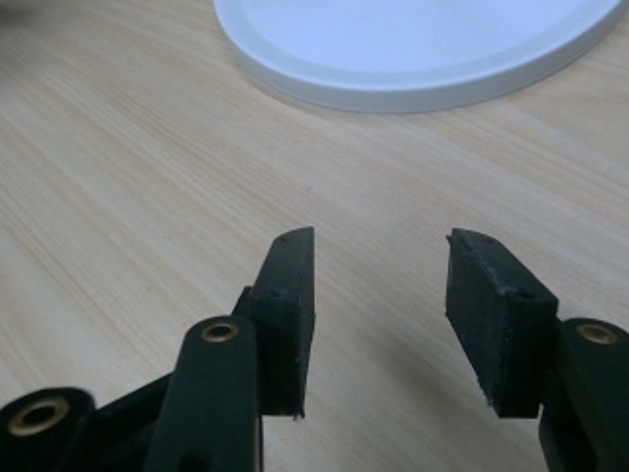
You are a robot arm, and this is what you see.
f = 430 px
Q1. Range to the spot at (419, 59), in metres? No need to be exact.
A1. 0.17 m

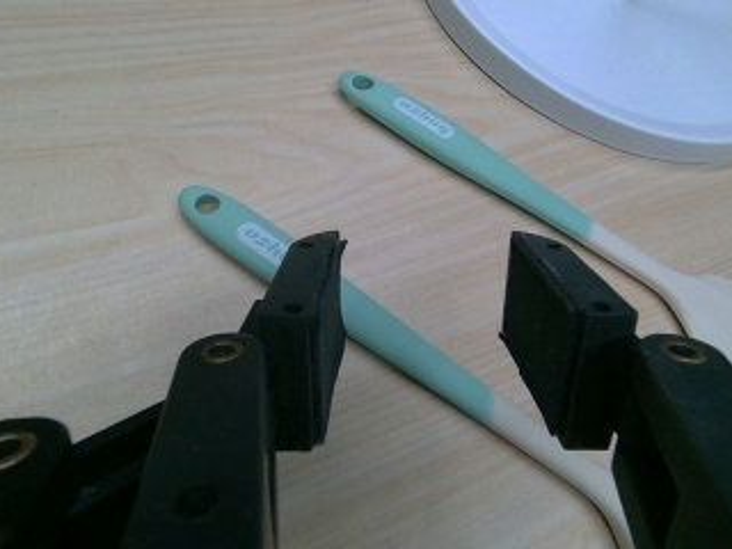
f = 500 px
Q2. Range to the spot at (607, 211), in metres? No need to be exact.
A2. 0.19 m

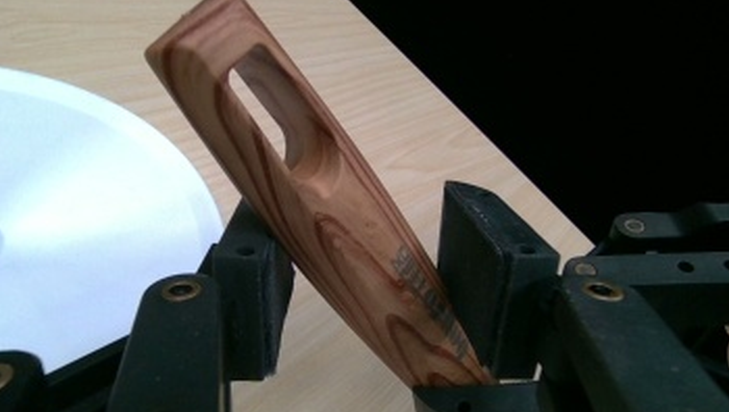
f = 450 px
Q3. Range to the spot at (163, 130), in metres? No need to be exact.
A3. 0.26 m

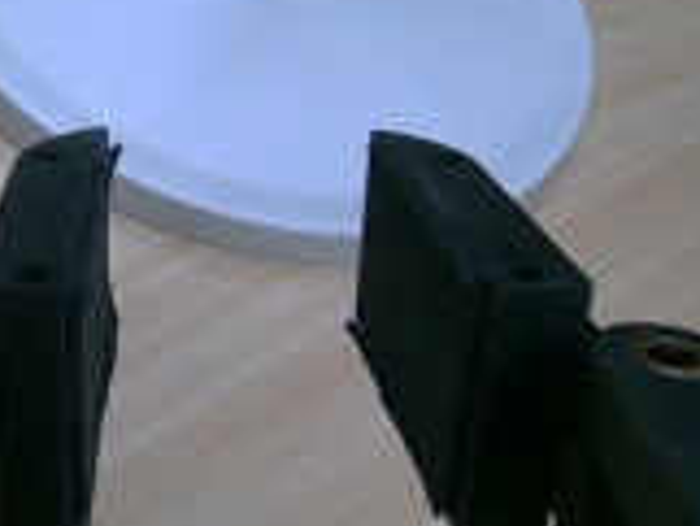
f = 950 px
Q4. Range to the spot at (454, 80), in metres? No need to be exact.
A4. 0.27 m

